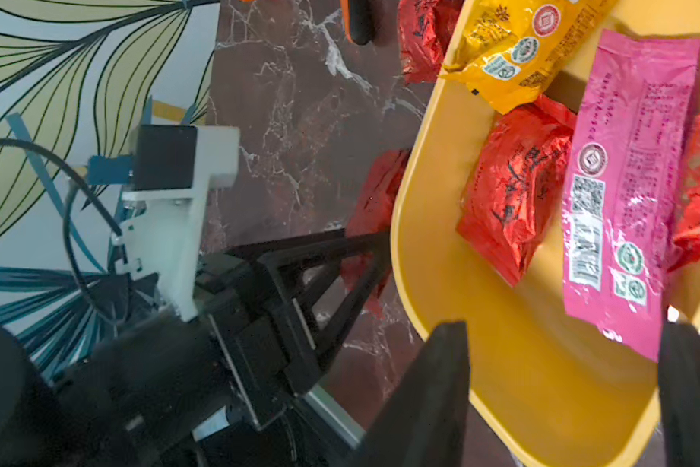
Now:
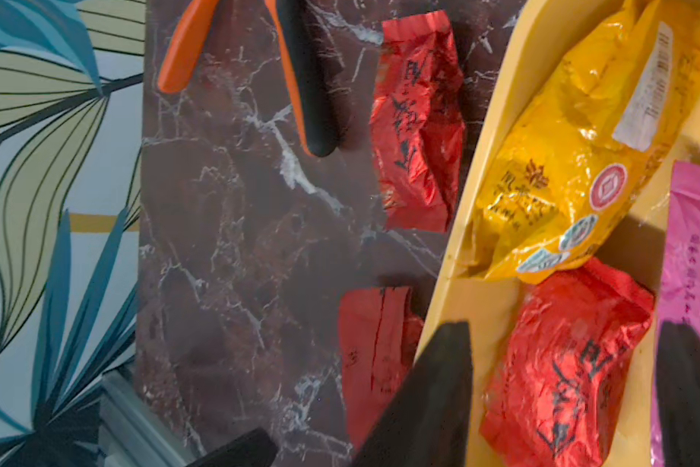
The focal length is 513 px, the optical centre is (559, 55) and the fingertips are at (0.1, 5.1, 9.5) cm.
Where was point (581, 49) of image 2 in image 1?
out of view
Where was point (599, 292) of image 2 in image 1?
[544, 119]
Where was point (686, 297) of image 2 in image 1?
[596, 109]
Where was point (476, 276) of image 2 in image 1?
[457, 72]
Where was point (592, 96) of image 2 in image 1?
out of view
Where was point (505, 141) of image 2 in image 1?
out of view
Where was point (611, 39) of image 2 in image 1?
out of view
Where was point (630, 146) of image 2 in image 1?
out of view
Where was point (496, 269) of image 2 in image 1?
[469, 67]
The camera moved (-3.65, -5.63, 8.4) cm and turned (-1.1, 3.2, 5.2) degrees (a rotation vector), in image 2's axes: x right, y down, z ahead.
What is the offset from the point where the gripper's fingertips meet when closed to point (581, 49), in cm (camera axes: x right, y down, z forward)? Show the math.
Same point in image 1: out of view, so can't triangulate
Depth by eye ≈ 16.1 cm
Right of the camera = (x - centre x) × depth / focal length = (581 - 559) × 16.1 / 513 = 0.7 cm
Down from the camera = (y - centre y) × depth / focal length = (49 - 55) × 16.1 / 513 = -0.2 cm
Offset = (right, down, depth) - fingertips = (0.7, -0.2, 16.1) - (0.1, 5.1, 9.5) = (0.6, -5.3, 6.6) cm
If I closed now, would that point be between the fingertips? no
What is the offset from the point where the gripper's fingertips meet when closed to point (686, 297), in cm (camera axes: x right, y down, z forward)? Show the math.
Same point in image 1: (596, 109)
Lens distortion: small
Without the rotation = (596, 109) rotated by (1.1, -3.2, -5.2) degrees = (572, 97)
Shift in y = 97 - 297 = -200 px
Pixels from centre = 97 - 55 = 42 px
Depth = (focal length × move down - pixels from centre × move ahead) / shift = (513 × (-5.63) - 42 × 8.4) / (-200) = (-2888.19 - 352.8) / (-200) = -3240.99 / (-200) = 16.2 cm
Right of the camera ≈ 4.0 cm
Down from the camera ≈ 7.1 cm
Offset = (right, down, depth) - fingertips = (4.0, 7.1, 16.2) - (0.1, 5.1, 9.5) = (3.9, 2.0, 6.7) cm
If I closed now, would that point be between the fingertips? no
